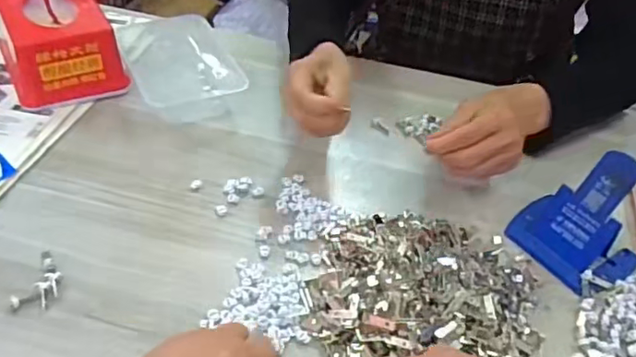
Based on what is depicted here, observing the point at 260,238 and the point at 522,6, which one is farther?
the point at 522,6

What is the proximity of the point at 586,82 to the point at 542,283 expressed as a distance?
36.5cm

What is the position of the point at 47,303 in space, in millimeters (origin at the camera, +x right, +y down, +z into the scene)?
(-202, 94, 421)

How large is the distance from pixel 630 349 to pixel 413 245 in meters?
0.18

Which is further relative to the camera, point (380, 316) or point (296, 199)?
point (296, 199)

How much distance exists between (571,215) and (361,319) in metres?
0.22

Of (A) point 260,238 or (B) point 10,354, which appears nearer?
(B) point 10,354

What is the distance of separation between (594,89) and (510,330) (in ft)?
1.43

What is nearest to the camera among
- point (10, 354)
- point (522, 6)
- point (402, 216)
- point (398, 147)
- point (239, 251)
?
point (10, 354)

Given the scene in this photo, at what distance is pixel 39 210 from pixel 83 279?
0.265 feet

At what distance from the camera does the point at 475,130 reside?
0.52 meters

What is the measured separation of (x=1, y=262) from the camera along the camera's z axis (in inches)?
17.04

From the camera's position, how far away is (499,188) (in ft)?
1.95

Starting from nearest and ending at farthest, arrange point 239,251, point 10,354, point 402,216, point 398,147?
point 10,354
point 239,251
point 402,216
point 398,147

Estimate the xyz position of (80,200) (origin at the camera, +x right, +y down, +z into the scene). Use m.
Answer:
(-0.205, 0.019, 0.488)

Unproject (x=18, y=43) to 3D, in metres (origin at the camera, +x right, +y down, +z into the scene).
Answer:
(-0.282, -0.127, 0.528)

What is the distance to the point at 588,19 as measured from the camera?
2.330 feet

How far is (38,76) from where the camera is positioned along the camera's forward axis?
547 mm

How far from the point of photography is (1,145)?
524mm

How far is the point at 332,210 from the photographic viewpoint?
1.720 ft

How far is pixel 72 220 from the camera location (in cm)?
47.3

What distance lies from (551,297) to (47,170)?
45.5 centimetres

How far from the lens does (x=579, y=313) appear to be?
18.71 inches
